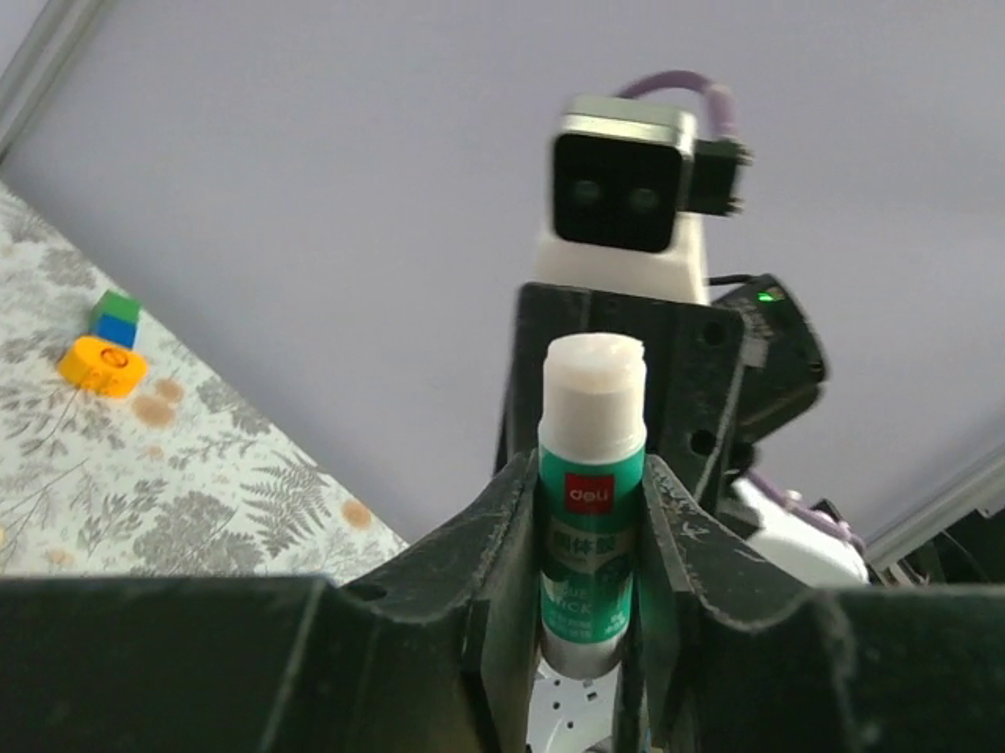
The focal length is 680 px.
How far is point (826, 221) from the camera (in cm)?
70.5
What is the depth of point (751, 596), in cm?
7.4
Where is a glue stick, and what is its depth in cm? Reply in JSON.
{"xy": [592, 424], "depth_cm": 11.6}
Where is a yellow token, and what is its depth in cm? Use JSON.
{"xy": [102, 367], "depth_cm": 62.8}
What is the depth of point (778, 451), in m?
0.793
